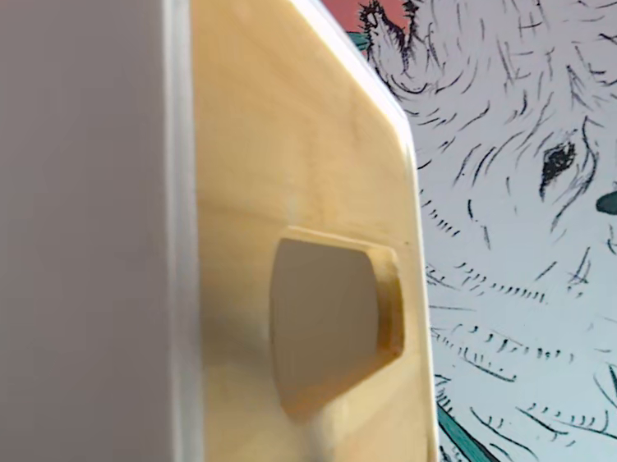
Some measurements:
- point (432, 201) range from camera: 0.760 m
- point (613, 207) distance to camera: 0.707 m
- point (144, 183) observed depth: 0.066 m
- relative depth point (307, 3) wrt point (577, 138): -0.599 m
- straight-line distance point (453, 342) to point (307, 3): 0.665 m
